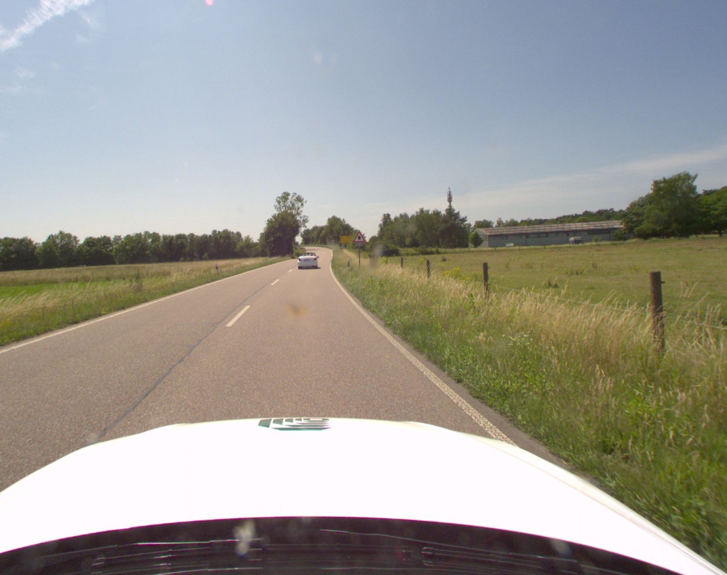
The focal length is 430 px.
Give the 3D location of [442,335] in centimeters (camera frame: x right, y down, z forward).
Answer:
(112, 70, 694)

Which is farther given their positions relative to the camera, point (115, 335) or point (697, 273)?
point (697, 273)

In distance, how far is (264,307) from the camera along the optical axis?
12.1 meters

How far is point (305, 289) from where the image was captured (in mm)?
18261

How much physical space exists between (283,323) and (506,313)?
4.48 metres

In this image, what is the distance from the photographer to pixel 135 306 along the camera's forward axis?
486 inches

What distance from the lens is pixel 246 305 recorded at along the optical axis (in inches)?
494

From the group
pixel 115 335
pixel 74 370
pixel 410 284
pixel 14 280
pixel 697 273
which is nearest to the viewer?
pixel 74 370

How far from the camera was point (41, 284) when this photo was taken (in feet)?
131

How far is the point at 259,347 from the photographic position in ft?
22.8

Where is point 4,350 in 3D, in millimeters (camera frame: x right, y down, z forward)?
(-5858, 1056, 6264)

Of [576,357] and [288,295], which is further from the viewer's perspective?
[288,295]

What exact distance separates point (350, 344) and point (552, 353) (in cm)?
290

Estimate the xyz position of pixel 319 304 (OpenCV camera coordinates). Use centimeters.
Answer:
(-140, 50, 1301)

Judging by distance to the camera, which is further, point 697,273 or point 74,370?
point 697,273

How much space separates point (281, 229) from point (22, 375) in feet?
236

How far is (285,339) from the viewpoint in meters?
7.74

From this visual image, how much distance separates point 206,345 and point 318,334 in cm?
214

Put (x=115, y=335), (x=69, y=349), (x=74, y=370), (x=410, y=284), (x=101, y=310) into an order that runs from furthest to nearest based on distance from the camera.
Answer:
(x=410, y=284) → (x=101, y=310) → (x=115, y=335) → (x=69, y=349) → (x=74, y=370)

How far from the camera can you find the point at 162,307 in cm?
1203

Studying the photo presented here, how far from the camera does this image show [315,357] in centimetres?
655

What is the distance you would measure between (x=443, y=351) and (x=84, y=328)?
727 centimetres

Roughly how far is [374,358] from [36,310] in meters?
9.94
